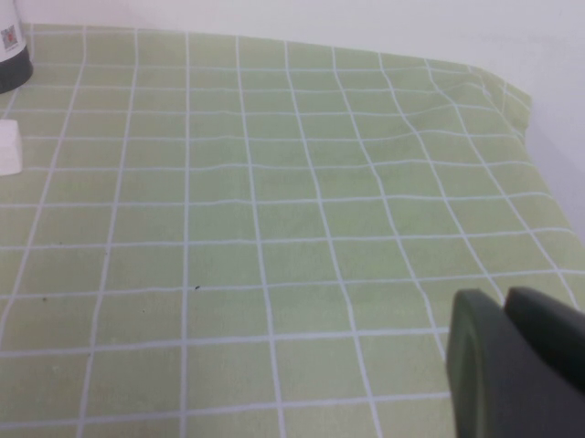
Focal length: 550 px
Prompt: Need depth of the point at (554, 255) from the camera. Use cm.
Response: 39.4 centimeters

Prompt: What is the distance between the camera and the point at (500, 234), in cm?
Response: 40.5 centimeters

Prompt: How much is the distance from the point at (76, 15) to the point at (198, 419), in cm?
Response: 43.8 centimeters

